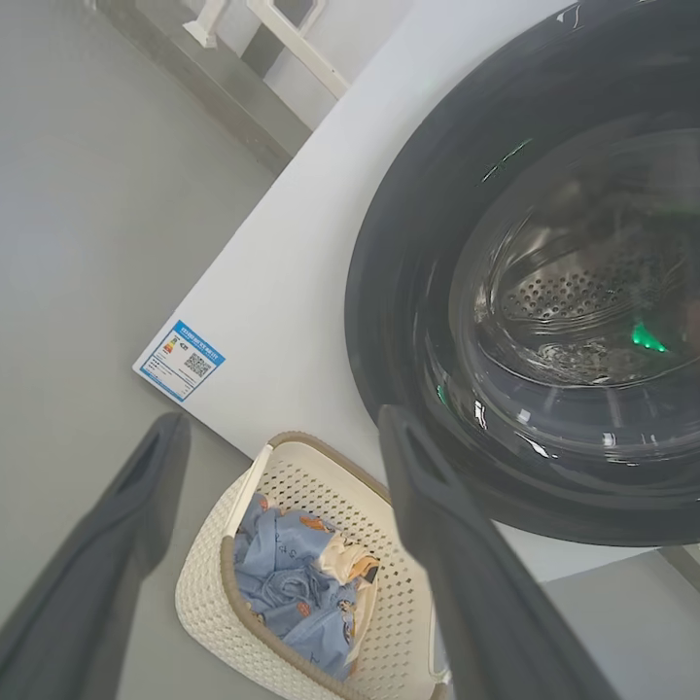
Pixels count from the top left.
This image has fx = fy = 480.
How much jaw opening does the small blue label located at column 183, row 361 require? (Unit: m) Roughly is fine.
Looks like 0.06m.
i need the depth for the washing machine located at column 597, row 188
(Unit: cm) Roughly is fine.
It's roughly 37cm from the lens.
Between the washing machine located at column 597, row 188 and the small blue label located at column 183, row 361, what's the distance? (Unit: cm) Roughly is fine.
Straight line: 42cm.
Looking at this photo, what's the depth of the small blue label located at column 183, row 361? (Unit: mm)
Maybe 536mm.
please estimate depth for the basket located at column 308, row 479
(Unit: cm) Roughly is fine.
57cm from the camera.
